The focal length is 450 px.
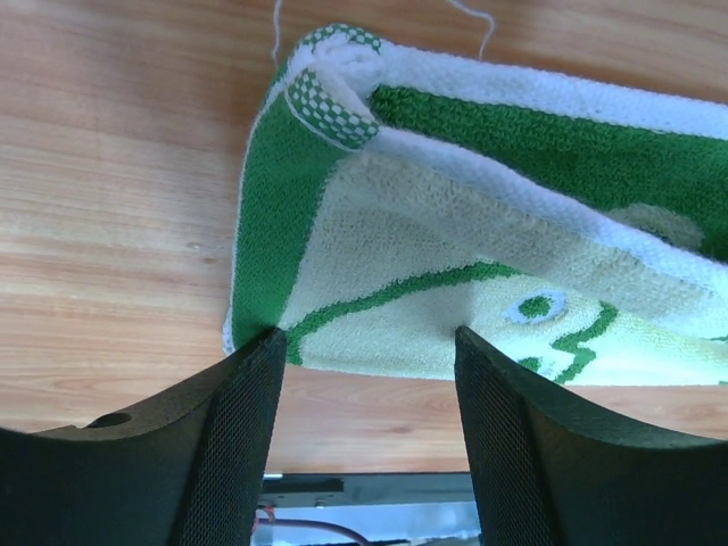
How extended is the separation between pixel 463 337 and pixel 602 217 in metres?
0.055

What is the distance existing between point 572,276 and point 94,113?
0.106 m

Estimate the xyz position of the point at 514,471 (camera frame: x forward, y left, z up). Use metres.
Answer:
(0.085, -0.028, -0.038)

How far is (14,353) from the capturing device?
154 millimetres

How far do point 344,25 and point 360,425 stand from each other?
0.221m

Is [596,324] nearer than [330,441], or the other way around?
[596,324]

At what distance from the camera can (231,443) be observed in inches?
3.61

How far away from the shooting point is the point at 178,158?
0.298 ft

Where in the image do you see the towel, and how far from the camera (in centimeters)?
[478,239], 9.7 centimeters

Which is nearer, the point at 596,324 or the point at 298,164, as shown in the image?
the point at 298,164

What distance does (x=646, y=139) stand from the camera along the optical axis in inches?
3.40

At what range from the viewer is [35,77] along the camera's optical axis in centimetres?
7.5

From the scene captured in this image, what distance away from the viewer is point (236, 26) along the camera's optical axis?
0.231ft

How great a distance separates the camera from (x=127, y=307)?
0.443ft

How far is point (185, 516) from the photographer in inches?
2.78

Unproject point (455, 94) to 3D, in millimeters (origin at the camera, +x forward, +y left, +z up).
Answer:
(77, -15, 32)

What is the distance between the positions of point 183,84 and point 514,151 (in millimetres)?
63

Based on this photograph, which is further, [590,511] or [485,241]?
[485,241]
